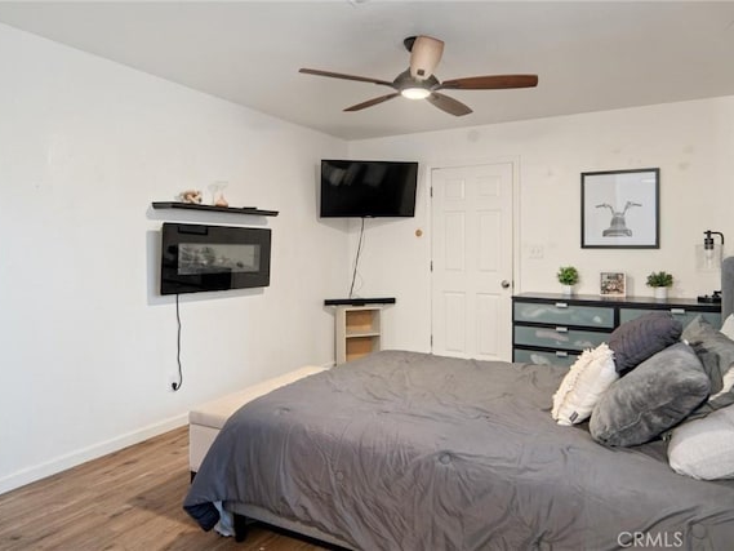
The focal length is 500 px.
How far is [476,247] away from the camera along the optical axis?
4.98 meters

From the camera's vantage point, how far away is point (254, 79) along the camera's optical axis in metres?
3.57

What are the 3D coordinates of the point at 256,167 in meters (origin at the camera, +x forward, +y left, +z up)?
(4.41, 0.97, 0.94)

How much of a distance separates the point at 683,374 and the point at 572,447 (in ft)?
1.40

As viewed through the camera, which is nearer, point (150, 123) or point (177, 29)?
point (177, 29)

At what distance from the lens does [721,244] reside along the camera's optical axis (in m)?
3.96

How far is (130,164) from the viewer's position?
3.38m

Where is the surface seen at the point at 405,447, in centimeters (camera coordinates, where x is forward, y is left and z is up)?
(183, -14, -62)

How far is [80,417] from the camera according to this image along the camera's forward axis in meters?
3.12

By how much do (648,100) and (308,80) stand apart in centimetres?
272

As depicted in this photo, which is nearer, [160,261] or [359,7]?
[359,7]

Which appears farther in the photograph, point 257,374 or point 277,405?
point 257,374

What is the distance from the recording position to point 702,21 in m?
2.63

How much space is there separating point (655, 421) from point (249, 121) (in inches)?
148

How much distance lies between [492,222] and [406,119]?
1.28m

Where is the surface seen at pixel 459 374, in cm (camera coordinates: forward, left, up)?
(275, -51, -54)

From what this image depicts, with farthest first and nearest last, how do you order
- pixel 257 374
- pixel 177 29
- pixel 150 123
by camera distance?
pixel 257 374
pixel 150 123
pixel 177 29

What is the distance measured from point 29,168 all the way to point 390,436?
2511mm

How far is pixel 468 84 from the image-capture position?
2789 mm

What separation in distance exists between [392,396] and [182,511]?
121 cm

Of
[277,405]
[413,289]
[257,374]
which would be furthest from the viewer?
[413,289]

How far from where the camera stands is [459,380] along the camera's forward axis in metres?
2.65

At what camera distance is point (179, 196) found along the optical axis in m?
3.69
